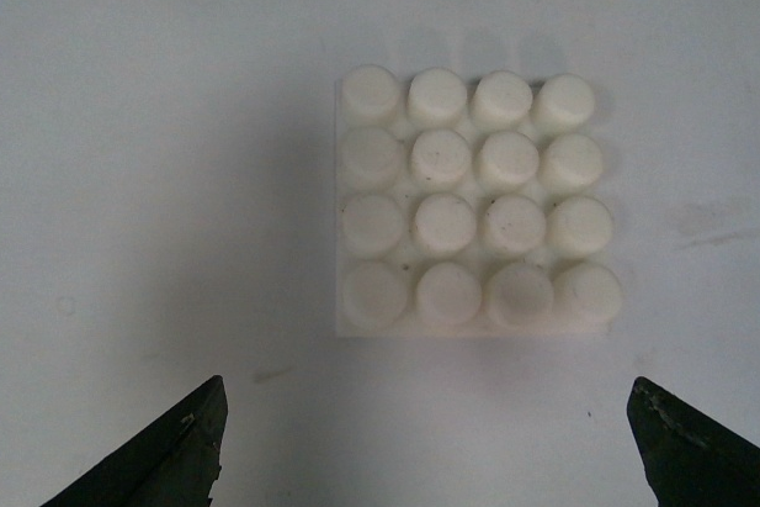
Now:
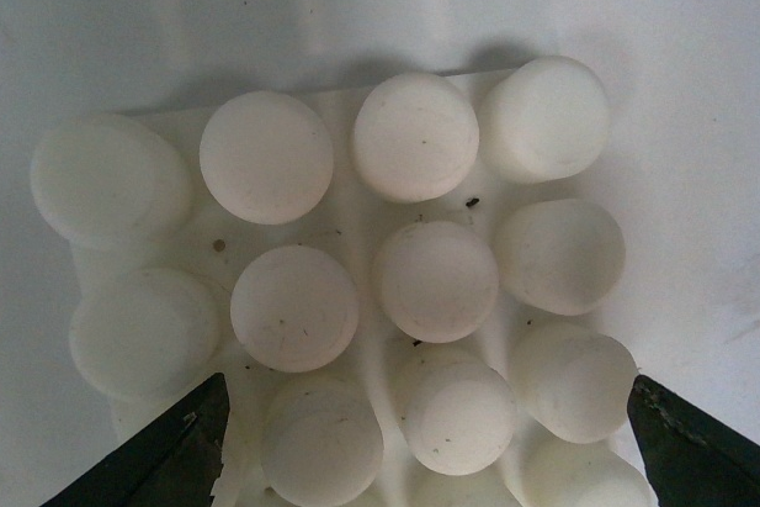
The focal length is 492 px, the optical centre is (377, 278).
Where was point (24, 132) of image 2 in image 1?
[307, 82]
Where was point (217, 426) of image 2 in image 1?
on the gripper
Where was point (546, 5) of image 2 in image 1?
[555, 67]
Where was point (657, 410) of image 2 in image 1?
on the gripper
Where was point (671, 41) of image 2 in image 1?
[620, 90]
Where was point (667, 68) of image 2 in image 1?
[618, 101]
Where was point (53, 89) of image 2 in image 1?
[324, 68]
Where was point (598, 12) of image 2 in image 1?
[581, 73]
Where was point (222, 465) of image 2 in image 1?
on the gripper
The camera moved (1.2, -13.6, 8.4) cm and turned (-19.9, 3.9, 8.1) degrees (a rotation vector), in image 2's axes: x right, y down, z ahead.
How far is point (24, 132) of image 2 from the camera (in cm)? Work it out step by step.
Same point in image 1: (307, 82)
Lens distortion: small
Without the rotation = (307, 82) rotated by (19.9, -3.9, -8.1) degrees = (203, -145)
Disparity in y = -145 - 132 = -277 px
Pixels from centre = -145 - 278 = -423 px
Depth = (focal length × move down - pixels from centre × move ahead) / disparity = (492 × (-13.6) - (-423) × 8.4) / (-277) = (-6691.2 - (-3553.2)) / (-277) = -3138 / (-277) = 11.3 cm
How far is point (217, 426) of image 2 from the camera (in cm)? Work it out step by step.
Same point in image 1: it moves with the camera, so can't triangulate
Depth by eye ≈ 9.5 cm
